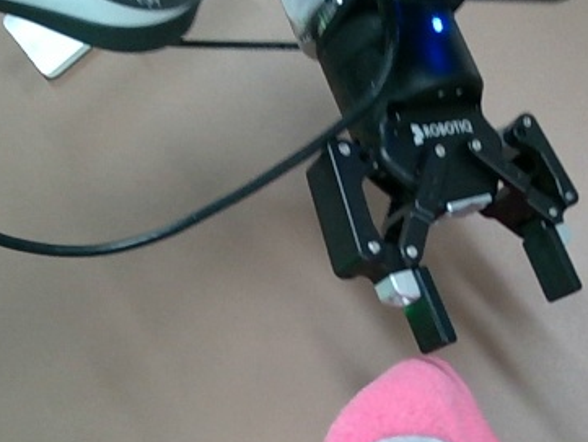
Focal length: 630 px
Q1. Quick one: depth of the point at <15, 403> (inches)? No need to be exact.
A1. approximately 24 inches

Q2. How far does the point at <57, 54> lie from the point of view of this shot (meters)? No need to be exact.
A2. approximately 0.72 meters

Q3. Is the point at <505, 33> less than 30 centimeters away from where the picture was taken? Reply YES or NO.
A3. NO

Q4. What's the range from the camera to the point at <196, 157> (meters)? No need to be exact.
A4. approximately 0.63 meters

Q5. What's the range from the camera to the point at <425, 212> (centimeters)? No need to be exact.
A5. approximately 31 centimeters

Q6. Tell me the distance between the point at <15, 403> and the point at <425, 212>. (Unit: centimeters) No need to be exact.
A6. approximately 47 centimeters

